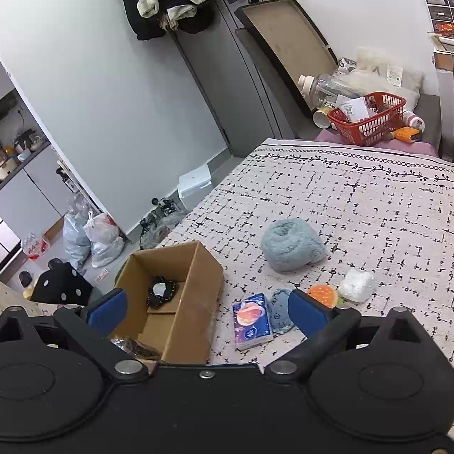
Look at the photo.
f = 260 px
to get centred horizontally in the frame, the red basket located at 366,132 needs to go left.
camera-frame move from the fluffy blue-grey ball located at 292,244 to the red basket located at 366,132: 252 millimeters to the right, 242 millimeters up and 149 millimeters forward
